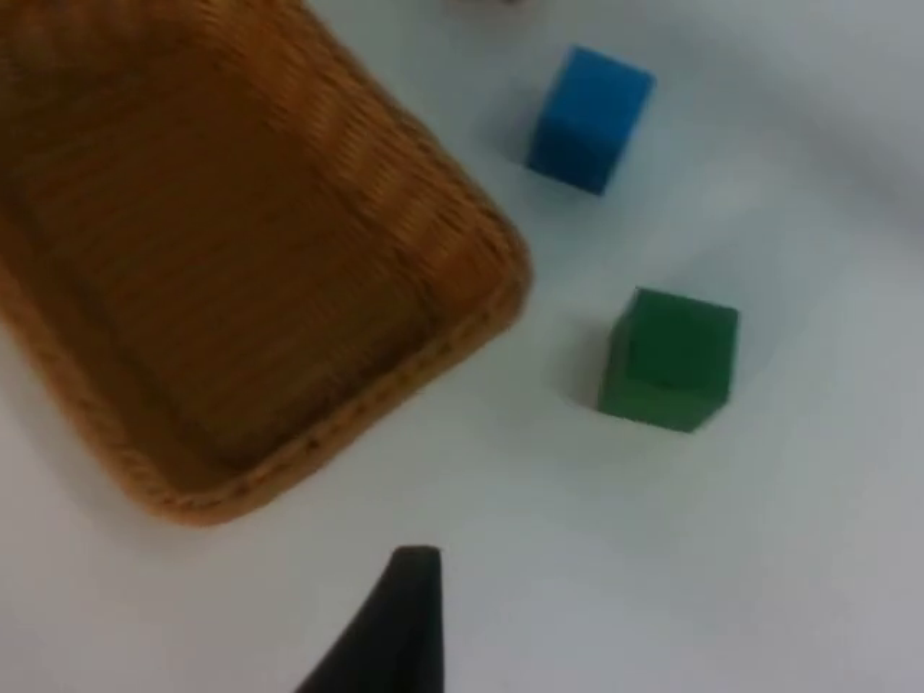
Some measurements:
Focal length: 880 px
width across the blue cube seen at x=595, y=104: 0.047 metres
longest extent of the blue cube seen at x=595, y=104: 0.067 metres
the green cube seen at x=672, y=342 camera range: 0.408 metres
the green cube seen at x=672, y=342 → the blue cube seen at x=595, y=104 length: 0.139 metres
